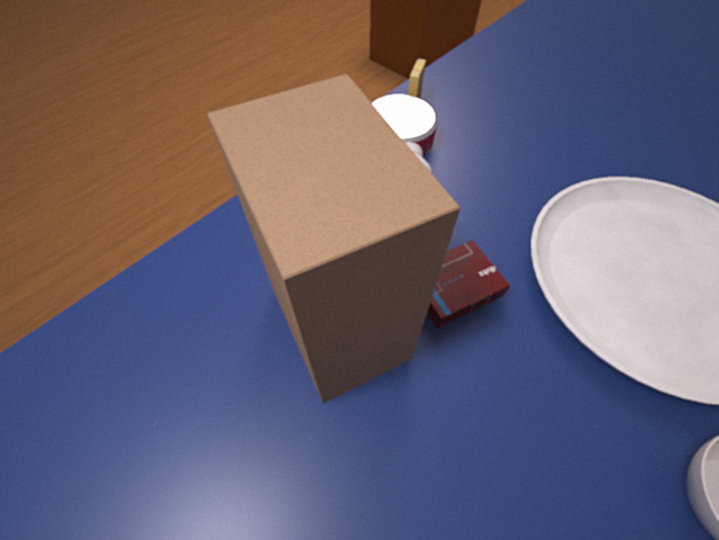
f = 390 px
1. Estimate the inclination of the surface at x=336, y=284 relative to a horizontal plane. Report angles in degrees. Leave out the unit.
90
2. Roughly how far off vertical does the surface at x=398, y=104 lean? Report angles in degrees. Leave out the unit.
90
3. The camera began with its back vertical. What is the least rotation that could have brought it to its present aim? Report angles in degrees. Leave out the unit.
57
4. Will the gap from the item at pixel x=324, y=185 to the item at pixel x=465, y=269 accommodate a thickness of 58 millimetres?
Nope.
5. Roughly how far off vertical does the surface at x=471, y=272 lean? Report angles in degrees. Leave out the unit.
90
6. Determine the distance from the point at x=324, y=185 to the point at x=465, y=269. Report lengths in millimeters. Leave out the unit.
209
